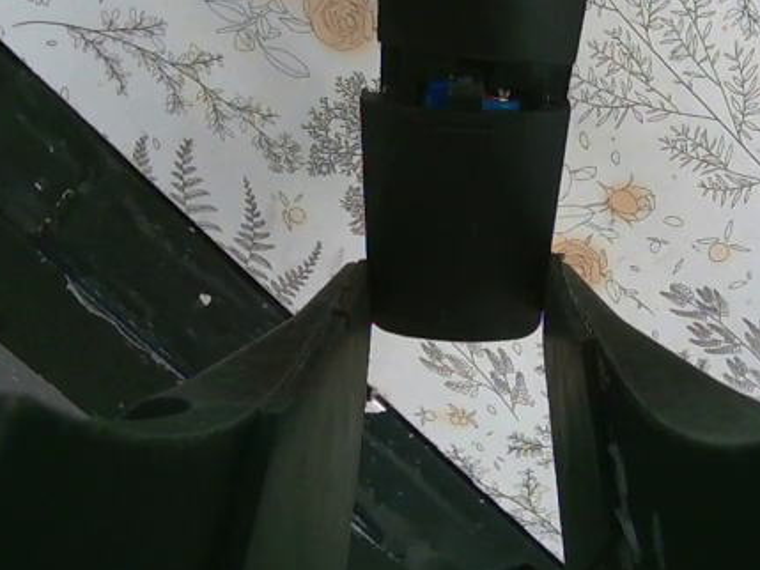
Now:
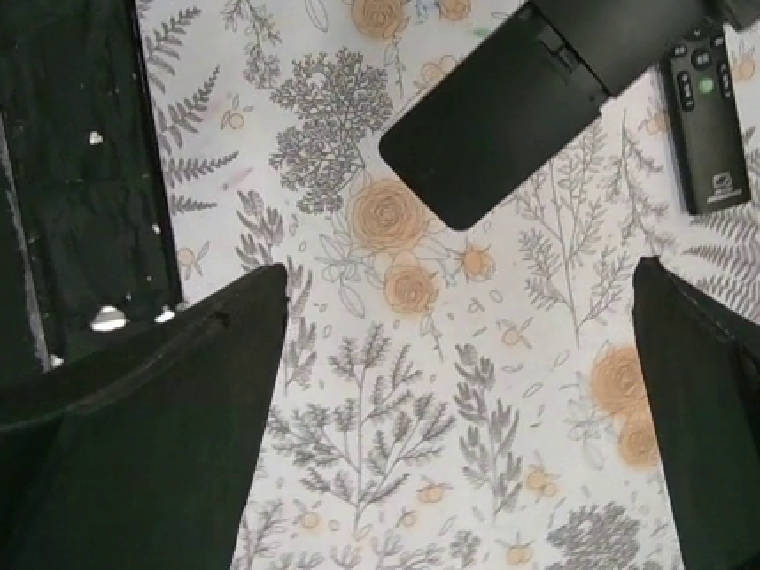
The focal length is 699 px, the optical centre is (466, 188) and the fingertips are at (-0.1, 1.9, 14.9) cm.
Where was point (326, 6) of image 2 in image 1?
[291, 49]
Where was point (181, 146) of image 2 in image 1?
[270, 266]
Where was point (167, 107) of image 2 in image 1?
[233, 241]
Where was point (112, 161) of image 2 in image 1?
[233, 309]
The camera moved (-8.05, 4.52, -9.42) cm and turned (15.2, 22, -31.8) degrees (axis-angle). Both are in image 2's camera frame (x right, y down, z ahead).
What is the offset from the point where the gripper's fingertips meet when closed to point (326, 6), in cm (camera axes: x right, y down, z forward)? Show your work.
In image 1: (291, 49)
Lens distortion: small
Corrected for the turn = (291, 49) rotated by (-15.2, -22, 31.8) degrees = (55, 62)
Shift in x = 55 - 326 = -271 px
Pixels from centre = 55 - 466 = -411 px
Depth = (focal length · move right - pixels from centre · move ahead) / shift = (699 · (-8.05) - (-411) · (-9.42)) / (-271) = (-5626.95 - 3871.62) / (-271) = -9498.57 / (-271) = 35.1 cm
Right of the camera = (x - centre x) · depth / focal length = (326 - 466) · 35.1 / 699 = -7.0 cm
Down from the camera = (y - centre y) · depth / focal length = (6 - 188) · 35.1 / 699 = -9.1 cm
From the fingertips = (right, down, depth) - fingertips = (-7.0, -9.1, 35.1) - (-0.1, 1.9, 14.9) = (-6.9, -11.0, 20.2) cm
Between the fingers? no
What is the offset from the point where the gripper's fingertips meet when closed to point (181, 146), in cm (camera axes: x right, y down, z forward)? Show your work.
In image 1: (270, 266)
Lens distortion: small
Corrected for the turn = (270, 266) rotated by (-15.2, -22, 31.8) degrees = (-155, 256)
Shift in x = -155 - 181 = -336 px
Pixels from centre = -155 - 466 = -621 px
Depth = (focal length · move right - pixels from centre · move ahead) / shift = (699 · (-8.05) - (-621) · (-9.42)) / (-336) = (-5626.95 - 5849.82) / (-336) = -11476.77 / (-336) = 34.2 cm
Right of the camera = (x - centre x) · depth / focal length = (181 - 466) · 34.2 / 699 = -13.9 cm
Down from the camera = (y - centre y) · depth / focal length = (146 - 188) · 34.2 / 699 = -2.1 cm
From the fingertips = (right, down, depth) - fingertips = (-13.9, -2.1, 34.2) - (-0.1, 1.9, 14.9) = (-13.8, -4.0, 19.3) cm
Between the fingers? no
